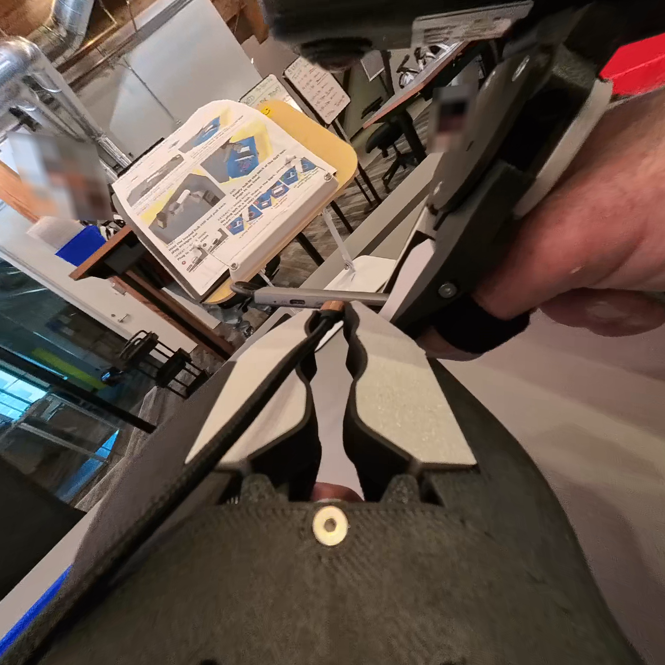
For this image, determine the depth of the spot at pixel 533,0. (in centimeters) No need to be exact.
About 7 centimeters.
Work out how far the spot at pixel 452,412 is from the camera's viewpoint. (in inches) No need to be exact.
That's 3 inches.
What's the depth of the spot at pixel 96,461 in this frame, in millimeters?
Estimated at 3174 millimeters.
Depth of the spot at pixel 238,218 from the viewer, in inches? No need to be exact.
It's 17 inches away.
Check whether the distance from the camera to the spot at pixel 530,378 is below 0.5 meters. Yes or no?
yes
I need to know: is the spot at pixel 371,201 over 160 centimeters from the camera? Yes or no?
yes
